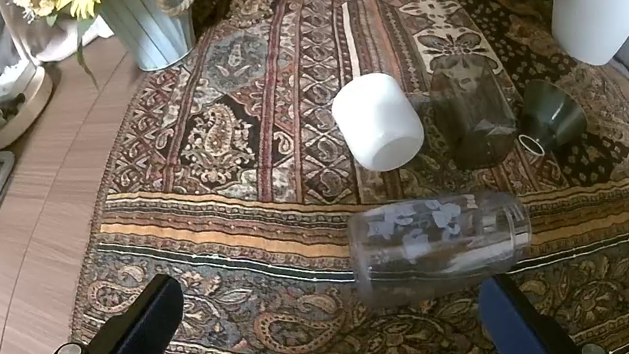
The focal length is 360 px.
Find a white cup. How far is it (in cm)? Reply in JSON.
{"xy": [378, 122], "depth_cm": 28.5}
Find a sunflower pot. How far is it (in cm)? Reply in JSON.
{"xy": [153, 10], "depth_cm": 36.1}
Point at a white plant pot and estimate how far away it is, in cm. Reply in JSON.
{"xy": [597, 10], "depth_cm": 33.0}
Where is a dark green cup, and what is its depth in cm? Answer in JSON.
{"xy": [553, 116], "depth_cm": 28.2}
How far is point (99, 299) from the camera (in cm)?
25.5
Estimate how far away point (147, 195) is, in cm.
31.9
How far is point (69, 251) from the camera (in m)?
0.28
